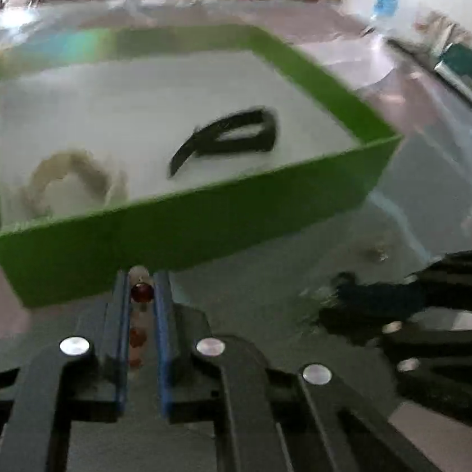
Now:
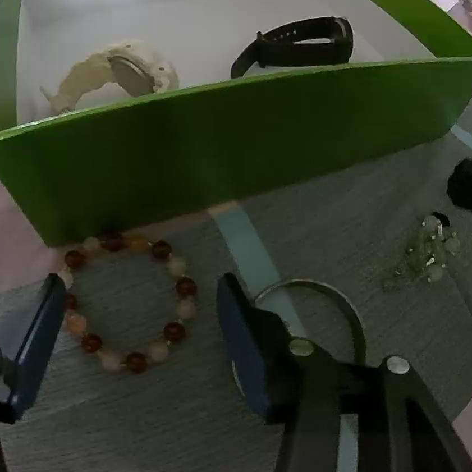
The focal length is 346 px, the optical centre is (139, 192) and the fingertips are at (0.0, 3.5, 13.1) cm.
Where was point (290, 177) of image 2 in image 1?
[215, 254]
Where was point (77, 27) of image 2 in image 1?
[44, 119]
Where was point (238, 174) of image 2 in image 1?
[172, 255]
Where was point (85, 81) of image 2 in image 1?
[51, 173]
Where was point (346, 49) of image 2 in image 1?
[270, 138]
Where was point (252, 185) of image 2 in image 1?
[184, 261]
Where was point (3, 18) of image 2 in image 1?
out of view
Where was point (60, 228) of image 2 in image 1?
[35, 295]
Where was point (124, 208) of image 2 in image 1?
[85, 282]
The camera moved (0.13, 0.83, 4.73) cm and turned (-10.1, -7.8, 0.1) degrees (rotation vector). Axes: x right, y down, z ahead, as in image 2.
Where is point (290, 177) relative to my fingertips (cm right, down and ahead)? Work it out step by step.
Match in image 1: (215, 254)
Lens distortion: too large to triangulate
Depth by eye ~ 15.3 cm
Right of the camera ~ 7.1 cm
Down from the camera ~ -0.7 cm
Offset = (right, down, depth) - fingertips = (7.1, -0.7, 15.3) - (0.0, 3.5, 13.1) = (7.1, -4.2, 2.2) cm
If I closed now, would that point be between the fingertips? no
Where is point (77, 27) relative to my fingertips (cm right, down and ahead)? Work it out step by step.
Match in image 1: (44, 119)
Lens distortion: too large to triangulate
Depth by eye ~ 24.6 cm
Right of the camera ~ -4.9 cm
Down from the camera ~ -12.9 cm
Offset = (right, down, depth) - fingertips = (-4.9, -12.9, 24.6) - (0.0, 3.5, 13.1) = (-4.9, -16.4, 11.5) cm
If I closed now, would that point be between the fingertips? no
